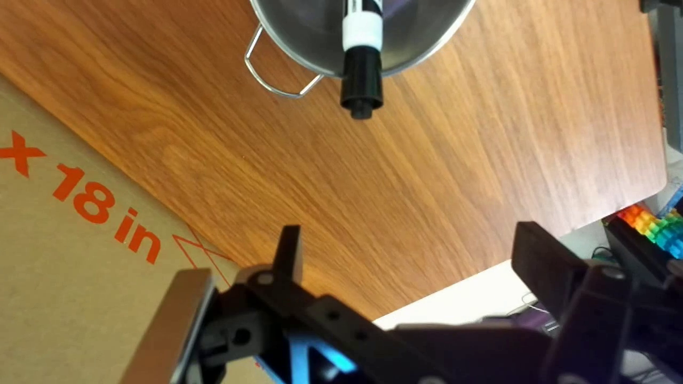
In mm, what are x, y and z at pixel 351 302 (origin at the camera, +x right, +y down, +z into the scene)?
(10, 108, 383)

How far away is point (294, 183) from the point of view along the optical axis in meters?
0.293

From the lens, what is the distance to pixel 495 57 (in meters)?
0.248

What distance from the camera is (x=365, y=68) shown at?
0.505 ft

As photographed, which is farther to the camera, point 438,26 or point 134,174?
point 134,174

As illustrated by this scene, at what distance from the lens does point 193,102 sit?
248 millimetres

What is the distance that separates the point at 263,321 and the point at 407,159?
0.677 feet

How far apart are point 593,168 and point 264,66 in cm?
26.2

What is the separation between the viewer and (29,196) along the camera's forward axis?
212 millimetres

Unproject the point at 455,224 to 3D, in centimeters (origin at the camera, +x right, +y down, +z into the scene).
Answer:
(9.6, 2.7, 33.2)

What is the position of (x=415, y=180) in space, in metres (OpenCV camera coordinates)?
(0.057, -0.009, 0.301)

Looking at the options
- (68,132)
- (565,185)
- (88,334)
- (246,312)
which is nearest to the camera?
(246,312)

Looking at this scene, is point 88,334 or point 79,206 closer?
point 88,334

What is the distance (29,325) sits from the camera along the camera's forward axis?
18.1 cm

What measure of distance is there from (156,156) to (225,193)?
0.176ft

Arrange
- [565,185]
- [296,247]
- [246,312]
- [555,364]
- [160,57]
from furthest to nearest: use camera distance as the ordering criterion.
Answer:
[565,185]
[160,57]
[296,247]
[246,312]
[555,364]

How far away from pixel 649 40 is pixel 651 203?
0.804 metres

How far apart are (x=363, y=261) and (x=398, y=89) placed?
0.160 meters

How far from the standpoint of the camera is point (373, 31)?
15.5cm

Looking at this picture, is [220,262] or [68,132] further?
[220,262]

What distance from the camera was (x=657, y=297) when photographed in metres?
0.105

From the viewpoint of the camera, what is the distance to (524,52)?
24.7cm

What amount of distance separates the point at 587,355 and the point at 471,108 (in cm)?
21.7
